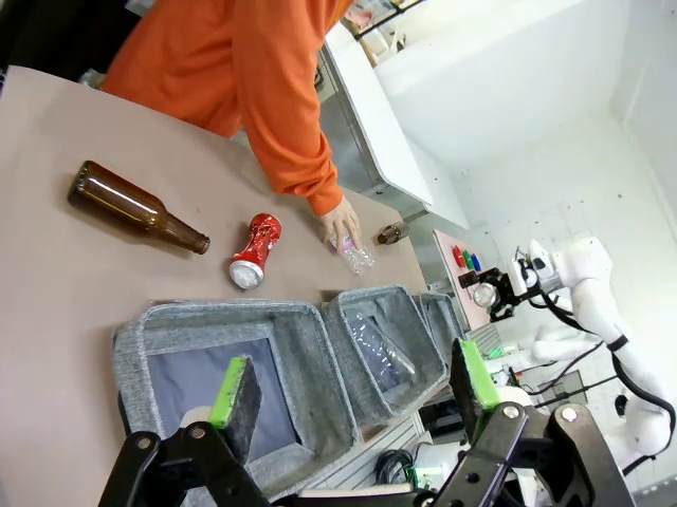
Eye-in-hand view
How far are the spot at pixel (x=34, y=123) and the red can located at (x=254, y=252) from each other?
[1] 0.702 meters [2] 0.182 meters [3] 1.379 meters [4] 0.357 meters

4

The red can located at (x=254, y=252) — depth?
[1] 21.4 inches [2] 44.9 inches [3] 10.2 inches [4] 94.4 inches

1

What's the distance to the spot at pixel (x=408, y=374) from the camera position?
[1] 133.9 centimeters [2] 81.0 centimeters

2

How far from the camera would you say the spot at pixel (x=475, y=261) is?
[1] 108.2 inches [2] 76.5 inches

1

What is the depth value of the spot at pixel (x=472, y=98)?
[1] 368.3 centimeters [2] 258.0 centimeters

2

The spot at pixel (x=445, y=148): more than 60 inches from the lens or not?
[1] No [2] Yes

2

